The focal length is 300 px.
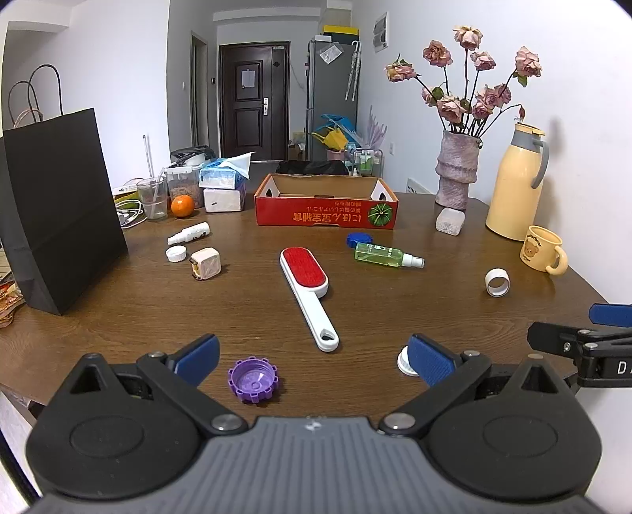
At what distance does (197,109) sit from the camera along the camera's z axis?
11.651ft

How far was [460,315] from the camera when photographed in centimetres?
41.5

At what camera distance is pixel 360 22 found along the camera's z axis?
2461 mm

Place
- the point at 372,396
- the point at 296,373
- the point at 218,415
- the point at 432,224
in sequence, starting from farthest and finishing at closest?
the point at 432,224, the point at 296,373, the point at 372,396, the point at 218,415

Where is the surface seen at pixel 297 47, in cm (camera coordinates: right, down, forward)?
(-28.5, -350.0, 386.2)

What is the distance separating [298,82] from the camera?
4.190 m

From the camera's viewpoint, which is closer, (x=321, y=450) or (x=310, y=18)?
(x=321, y=450)

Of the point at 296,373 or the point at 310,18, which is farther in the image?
the point at 310,18

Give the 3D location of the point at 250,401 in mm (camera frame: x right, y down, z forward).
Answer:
(-69, 148, 287)

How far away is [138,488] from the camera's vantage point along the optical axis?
3.3 centimetres

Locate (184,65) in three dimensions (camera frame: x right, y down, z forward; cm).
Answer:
(-149.4, -226.8, 259.2)

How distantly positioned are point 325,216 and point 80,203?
20.56 inches

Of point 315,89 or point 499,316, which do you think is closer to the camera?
point 499,316

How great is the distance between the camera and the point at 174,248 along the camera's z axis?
54.1cm

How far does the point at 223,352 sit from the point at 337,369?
0.143 meters

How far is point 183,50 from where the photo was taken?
244.2 centimetres

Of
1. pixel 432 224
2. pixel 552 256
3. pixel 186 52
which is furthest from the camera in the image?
pixel 186 52

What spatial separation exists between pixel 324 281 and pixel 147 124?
2.915m

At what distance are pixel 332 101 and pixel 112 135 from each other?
241.8cm

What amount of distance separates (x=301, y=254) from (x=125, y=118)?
2961 mm

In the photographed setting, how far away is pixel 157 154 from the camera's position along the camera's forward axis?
8.340 ft

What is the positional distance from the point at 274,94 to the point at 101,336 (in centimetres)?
487.3

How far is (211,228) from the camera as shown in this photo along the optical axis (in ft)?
2.177
